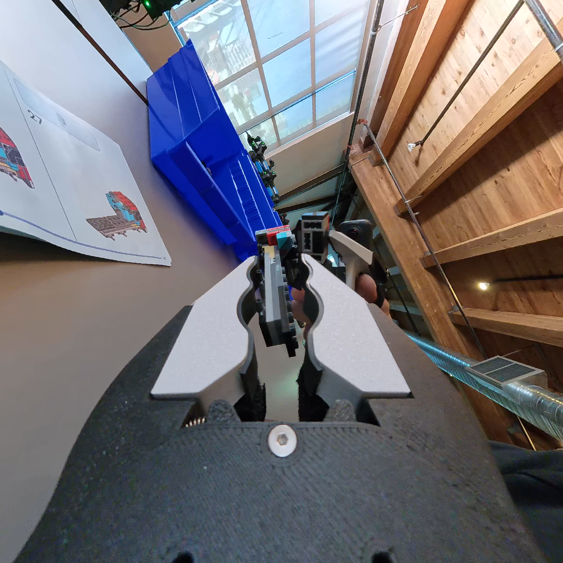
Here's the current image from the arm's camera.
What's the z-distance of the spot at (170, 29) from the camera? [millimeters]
2066 millimeters.
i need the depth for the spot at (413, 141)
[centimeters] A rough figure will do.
401 centimeters.
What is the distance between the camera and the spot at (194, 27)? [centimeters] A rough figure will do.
223 centimeters.
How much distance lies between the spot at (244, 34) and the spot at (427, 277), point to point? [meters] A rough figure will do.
4.82 meters.
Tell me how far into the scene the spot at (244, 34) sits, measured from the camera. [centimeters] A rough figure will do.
247 centimeters.
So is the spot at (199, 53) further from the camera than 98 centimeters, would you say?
Yep.
